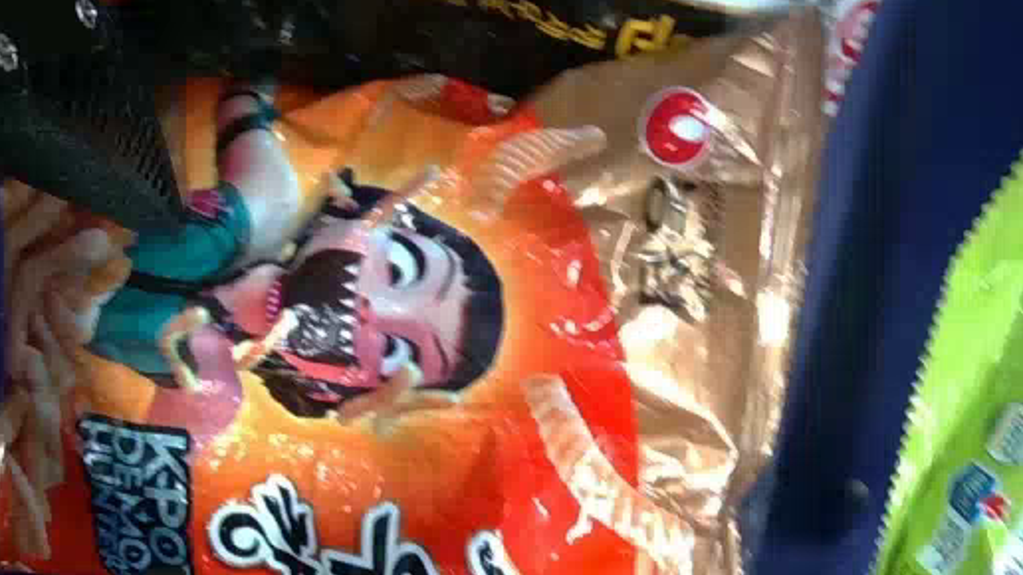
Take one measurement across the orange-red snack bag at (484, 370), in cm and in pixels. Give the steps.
Physical size ≈ 19.2 cm
Edge pixels: (8, 293), (775, 418)
Apparent size = sqrt((775 - 8)^2 + (418 - 293)^2) = 777 px
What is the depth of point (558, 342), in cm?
16.0
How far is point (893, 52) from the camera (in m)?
0.184
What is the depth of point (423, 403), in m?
0.169
